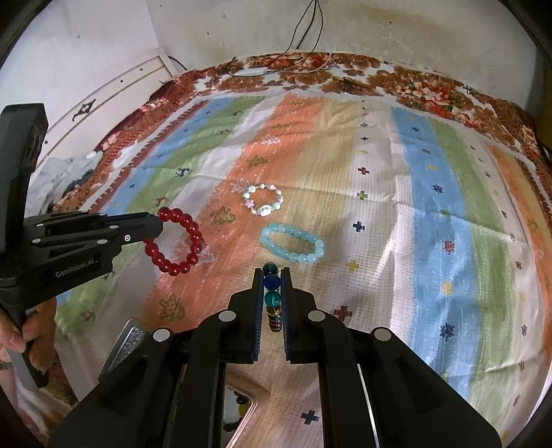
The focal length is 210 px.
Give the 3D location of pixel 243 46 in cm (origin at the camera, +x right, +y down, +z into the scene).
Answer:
(-16.0, -88.7, 76.0)

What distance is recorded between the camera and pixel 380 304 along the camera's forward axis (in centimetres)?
20.0

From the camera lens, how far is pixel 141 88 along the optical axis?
775 mm

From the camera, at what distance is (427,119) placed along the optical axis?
43.4 cm

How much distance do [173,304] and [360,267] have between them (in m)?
0.233

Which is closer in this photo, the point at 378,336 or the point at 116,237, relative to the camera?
the point at 378,336

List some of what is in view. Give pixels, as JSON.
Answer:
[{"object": "multicoloured bead bracelet", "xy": [273, 299]}]

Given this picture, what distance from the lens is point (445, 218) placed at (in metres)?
0.247

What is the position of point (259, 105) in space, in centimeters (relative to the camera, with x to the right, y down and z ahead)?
(-4.3, -33.7, 52.9)

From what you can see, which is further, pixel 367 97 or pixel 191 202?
pixel 367 97

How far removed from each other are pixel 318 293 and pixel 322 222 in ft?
0.322

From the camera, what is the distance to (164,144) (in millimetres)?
495

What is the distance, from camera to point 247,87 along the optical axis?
0.676 metres

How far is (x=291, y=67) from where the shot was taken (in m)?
0.708

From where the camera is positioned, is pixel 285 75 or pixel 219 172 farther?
pixel 285 75

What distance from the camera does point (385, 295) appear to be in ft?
0.673

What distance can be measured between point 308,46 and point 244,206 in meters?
0.886

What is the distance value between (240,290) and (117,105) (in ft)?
3.521
